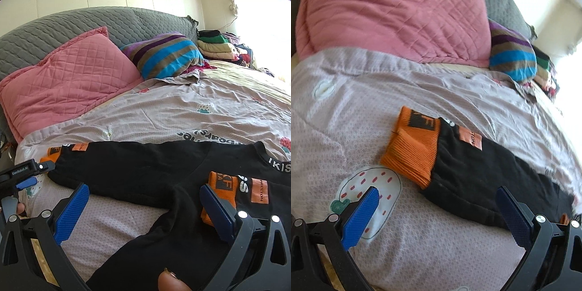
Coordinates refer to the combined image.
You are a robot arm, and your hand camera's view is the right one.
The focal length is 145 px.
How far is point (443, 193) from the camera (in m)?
0.136
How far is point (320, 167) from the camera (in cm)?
9.8
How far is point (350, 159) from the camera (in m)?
0.116
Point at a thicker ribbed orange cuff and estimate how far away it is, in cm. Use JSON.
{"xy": [411, 154], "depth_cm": 13.4}
